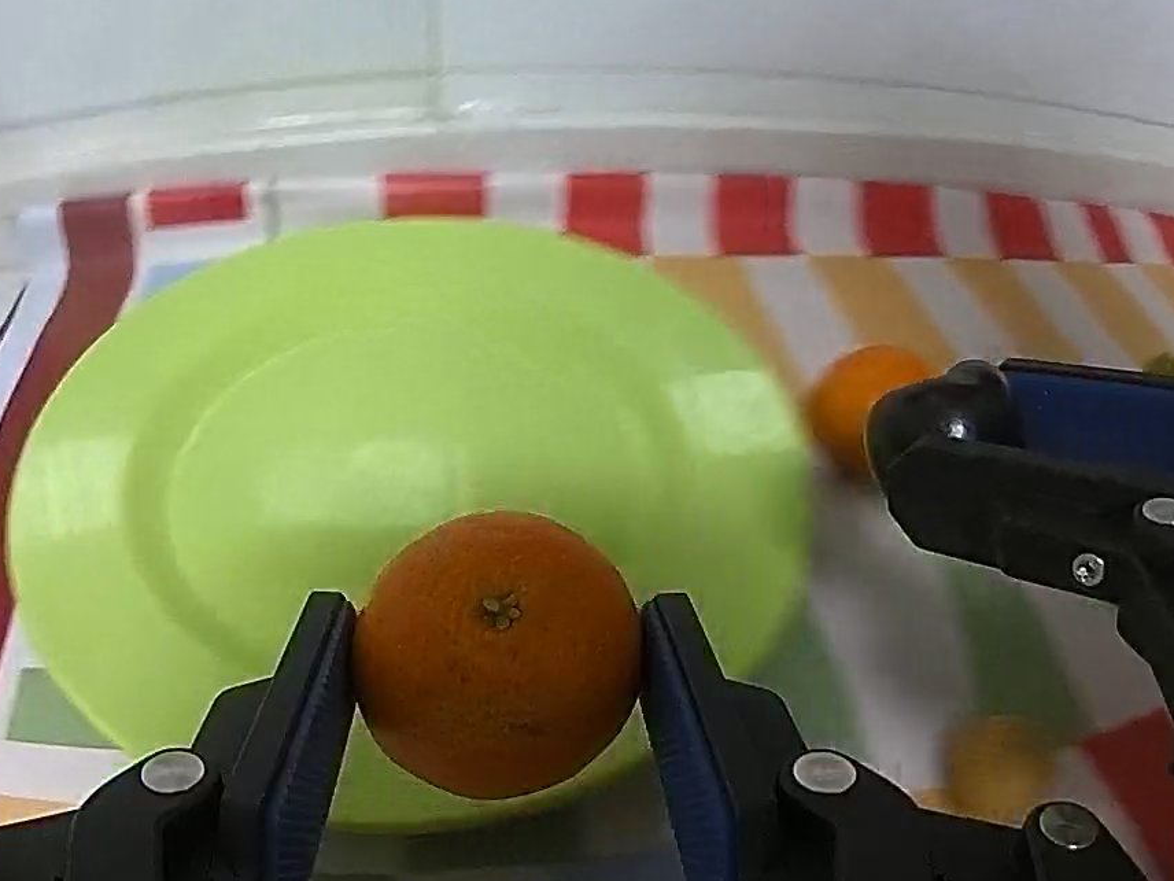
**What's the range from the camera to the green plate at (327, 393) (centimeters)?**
25.5 cm.

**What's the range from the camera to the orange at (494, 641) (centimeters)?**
10.0 cm.

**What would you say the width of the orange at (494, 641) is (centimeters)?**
3.8 cm.

